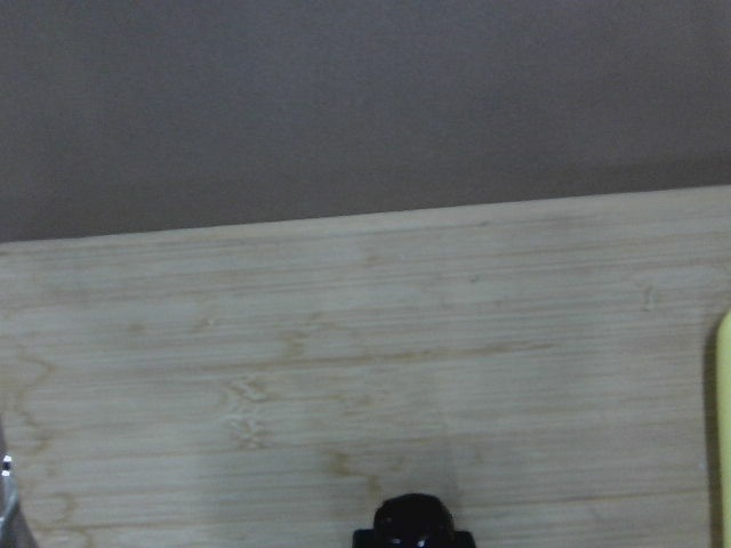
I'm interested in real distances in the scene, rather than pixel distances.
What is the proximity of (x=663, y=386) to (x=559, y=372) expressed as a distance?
0.03m

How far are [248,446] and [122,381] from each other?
4.0 cm

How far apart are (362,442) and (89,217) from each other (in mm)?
104

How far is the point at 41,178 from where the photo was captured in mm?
155

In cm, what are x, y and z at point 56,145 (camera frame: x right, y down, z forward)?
(-9.0, -3.7, 15.4)

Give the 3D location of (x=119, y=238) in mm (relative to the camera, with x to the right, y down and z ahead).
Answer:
(-66, -9, 141)

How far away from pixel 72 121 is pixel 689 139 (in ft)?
0.58

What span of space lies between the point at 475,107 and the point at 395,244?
47 millimetres

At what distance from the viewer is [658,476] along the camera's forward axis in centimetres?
15.0

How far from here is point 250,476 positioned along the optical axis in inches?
5.98

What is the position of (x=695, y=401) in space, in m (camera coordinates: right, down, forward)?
(0.091, 0.036, 0.146)

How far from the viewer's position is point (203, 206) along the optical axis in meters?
0.16

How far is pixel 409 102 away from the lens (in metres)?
0.15

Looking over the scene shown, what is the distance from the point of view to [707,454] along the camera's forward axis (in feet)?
0.49

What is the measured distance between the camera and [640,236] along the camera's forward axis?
0.14 meters

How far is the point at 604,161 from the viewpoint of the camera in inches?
5.97

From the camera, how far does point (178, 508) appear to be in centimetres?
15.4

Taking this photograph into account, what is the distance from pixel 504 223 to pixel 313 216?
0.06 m
